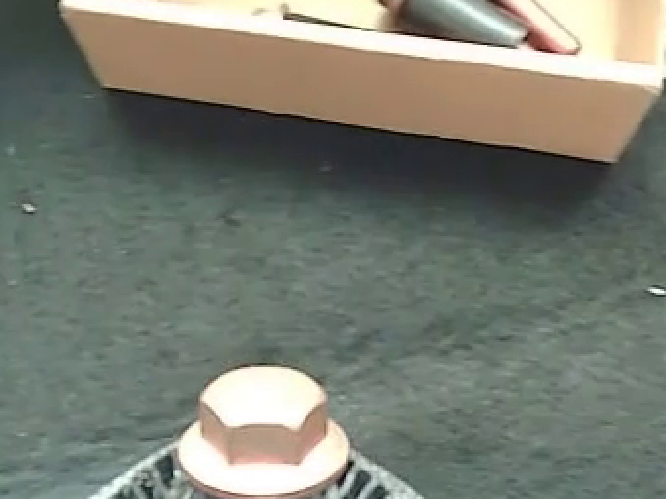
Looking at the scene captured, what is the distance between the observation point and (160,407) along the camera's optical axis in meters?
0.258

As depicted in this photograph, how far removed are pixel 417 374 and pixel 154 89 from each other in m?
0.137

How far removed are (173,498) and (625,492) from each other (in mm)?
158

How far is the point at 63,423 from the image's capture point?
25.8 centimetres

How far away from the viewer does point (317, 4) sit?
332mm

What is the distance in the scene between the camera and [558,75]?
0.820 ft

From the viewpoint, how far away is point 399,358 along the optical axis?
0.846 ft

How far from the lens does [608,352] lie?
0.253 m

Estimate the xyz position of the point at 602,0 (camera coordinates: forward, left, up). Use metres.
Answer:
(0.316, -0.094, 0.087)

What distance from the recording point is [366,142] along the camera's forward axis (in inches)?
11.77

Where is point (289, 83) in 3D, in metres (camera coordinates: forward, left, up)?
(0.286, 0.014, 0.053)

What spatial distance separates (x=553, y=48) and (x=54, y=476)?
0.674 ft

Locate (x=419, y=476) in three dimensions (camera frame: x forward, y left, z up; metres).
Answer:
(0.240, -0.024, -0.062)

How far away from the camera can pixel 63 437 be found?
0.256m

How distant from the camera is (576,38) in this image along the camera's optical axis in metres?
0.307

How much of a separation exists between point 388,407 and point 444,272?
47 mm

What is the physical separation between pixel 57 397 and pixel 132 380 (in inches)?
0.89

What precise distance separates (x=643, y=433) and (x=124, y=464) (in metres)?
0.145
